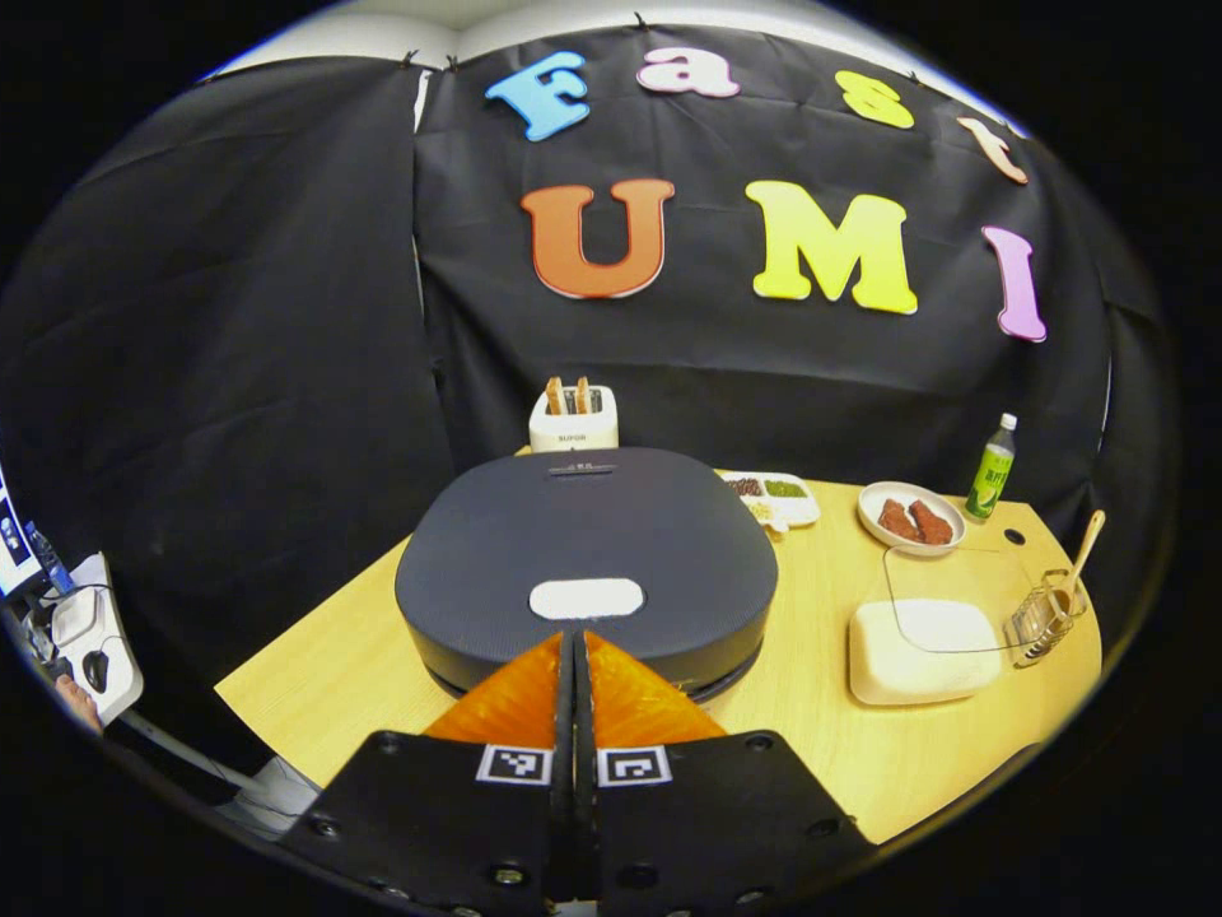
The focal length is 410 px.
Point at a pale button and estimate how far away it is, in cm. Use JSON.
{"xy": [584, 599], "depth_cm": 17.3}
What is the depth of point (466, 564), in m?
0.195
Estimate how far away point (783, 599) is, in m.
0.382
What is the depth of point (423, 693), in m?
0.289
